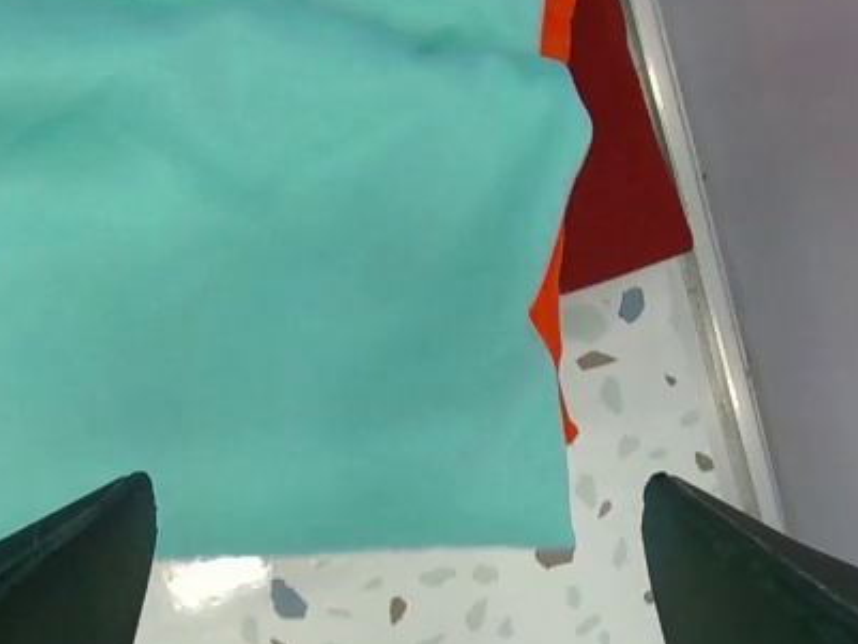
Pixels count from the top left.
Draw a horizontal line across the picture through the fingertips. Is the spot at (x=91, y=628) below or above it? below
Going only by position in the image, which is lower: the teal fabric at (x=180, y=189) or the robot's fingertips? the robot's fingertips
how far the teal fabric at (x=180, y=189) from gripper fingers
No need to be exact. about 13 cm
